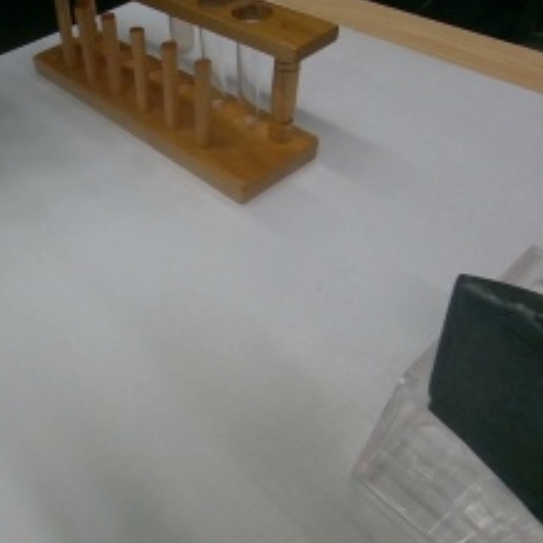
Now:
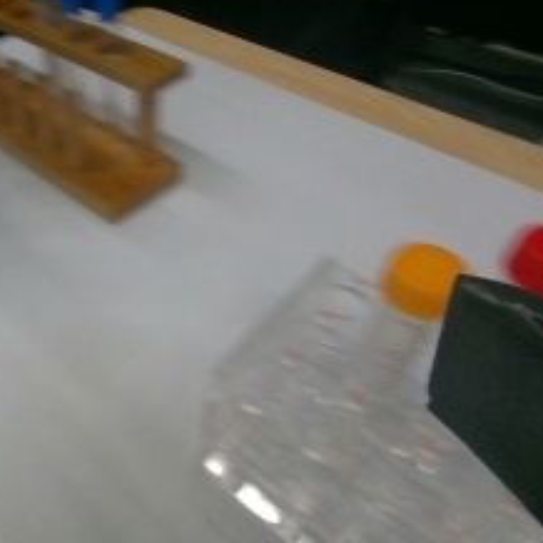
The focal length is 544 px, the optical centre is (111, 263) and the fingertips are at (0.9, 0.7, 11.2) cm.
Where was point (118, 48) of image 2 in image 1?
[256, 11]
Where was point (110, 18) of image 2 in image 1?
out of view
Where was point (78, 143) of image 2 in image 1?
[204, 116]
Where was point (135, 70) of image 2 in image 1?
[278, 35]
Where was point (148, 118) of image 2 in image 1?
[286, 88]
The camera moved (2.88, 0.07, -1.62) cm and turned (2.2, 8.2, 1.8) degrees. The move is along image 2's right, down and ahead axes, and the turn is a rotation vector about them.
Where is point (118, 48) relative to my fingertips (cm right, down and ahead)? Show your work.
Match in image 1: (256, 11)
Lens distortion: small
With the camera's turn undone = (256, 11) rotated by (-2.2, -8.2, -1.8) degrees = (166, 39)
Parallax in x = 166 - 118 = 48 px
Pixels from centre = 166 - 111 = 55 px
Depth = (focal length · move right - pixels from centre · move ahead) / parallax = (544 · 2.88 - 55 · (-1.62)) / 48 = (1566.72 - (-89.1)) / 48 = 1655.82 / 48 = 34.5 cm
Right of the camera = (x - centre x) · depth / focal length = (118 - 111) · 34.5 / 544 = 0.4 cm
Down from the camera = (y - centre y) · depth / focal length = (48 - 263) · 34.5 / 544 = -13.6 cm
Offset = (right, down, depth) - fingertips = (0.4, -13.6, 34.5) - (0.9, 0.7, 11.2) = (-0.5, -14.3, 23.3) cm
Between the fingers? no
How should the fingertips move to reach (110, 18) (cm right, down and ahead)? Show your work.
Match in image 1: out of view, so can't triangulate
Estimated depth ≈ 32.1 cm
Right of the camera = (x - centre x) · depth / focal length = (110 - 111) · 32.1 / 544 = -0.1 cm
Down from the camera = (y - centre y) · depth / focal length = (18 - 263) · 32.1 / 544 = -14.5 cm
Offset = (right, down, depth) - fingertips = (-0.1, -14.5, 32.1) - (0.9, 0.7, 11.2) = (-1.0, -15.2, 20.9) cm
Between the fingers? no
